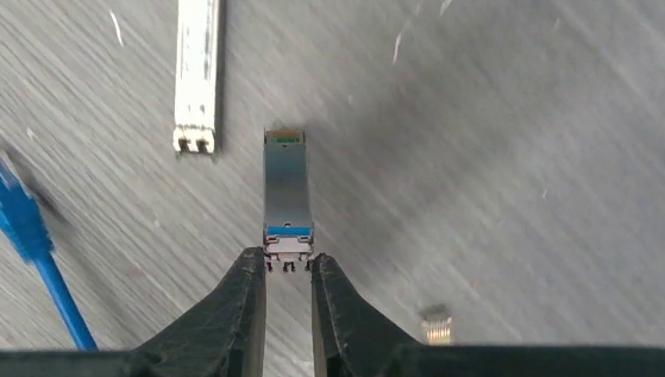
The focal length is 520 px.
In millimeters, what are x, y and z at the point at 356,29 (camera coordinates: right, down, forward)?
(7, -52, 171)

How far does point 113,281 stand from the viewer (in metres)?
0.19

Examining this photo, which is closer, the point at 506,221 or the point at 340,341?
the point at 340,341

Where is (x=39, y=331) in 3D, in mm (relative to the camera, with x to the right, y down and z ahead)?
(-120, 58, 200)

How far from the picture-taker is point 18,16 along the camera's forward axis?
17.2 centimetres

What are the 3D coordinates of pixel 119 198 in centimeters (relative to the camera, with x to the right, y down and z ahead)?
(-7.9, 0.4, 18.6)

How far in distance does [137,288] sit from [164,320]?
0.055ft

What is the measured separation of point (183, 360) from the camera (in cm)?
7.0

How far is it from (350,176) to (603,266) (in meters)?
0.10

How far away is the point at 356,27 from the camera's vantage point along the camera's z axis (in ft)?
0.56

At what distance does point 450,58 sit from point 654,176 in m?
0.08

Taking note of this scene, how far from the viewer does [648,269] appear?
188mm

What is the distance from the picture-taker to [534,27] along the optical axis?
170mm

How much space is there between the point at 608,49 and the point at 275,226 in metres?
0.12

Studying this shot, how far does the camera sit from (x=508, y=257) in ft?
0.62

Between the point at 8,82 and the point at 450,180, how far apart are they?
0.16m

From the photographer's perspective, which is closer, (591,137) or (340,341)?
(340,341)

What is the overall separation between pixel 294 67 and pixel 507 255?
101 mm

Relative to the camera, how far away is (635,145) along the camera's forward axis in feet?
0.58

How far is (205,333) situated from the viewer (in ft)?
0.27

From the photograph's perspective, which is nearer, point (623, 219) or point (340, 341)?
point (340, 341)
